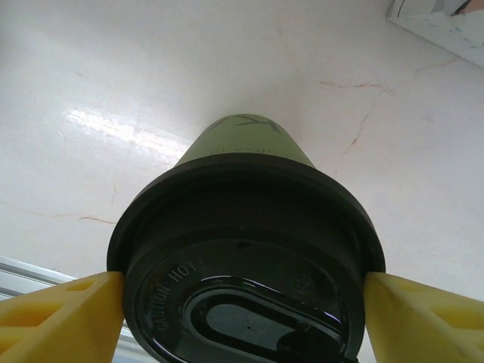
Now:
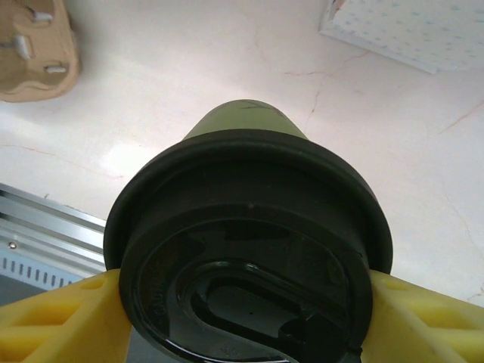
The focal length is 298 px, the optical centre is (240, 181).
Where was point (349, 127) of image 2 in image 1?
[402, 166]
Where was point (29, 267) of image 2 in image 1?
out of view
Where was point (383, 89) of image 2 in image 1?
[462, 117]
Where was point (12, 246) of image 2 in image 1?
out of view
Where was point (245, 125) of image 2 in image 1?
moved
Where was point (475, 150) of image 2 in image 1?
out of view
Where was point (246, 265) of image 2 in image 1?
moved
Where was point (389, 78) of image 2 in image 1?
[477, 101]
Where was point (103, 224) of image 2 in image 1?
[41, 271]
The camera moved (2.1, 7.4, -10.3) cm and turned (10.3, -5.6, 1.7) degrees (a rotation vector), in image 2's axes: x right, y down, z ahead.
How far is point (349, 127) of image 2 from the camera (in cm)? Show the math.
Same point in image 1: (402, 166)
Lens distortion: small
Corrected for the turn = (402, 166) rotated by (-10.3, 5.6, -1.7) degrees = (443, 215)
Disparity in x = 443 − 349 = 94 px
Pixels from centre = 443 − 240 = 203 px
Depth = (focal length × move right − pixels from centre × move ahead) ÷ disparity = (298 × 2.1 − 203 × (-10.3)) ÷ 94 = (625.8 − (-2090.9)) ÷ 94 = 2716.7 ÷ 94 = 28.9 cm
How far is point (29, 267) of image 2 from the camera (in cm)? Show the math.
Same point in image 1: out of view, so can't triangulate
Estimated depth ≈ 37.6 cm
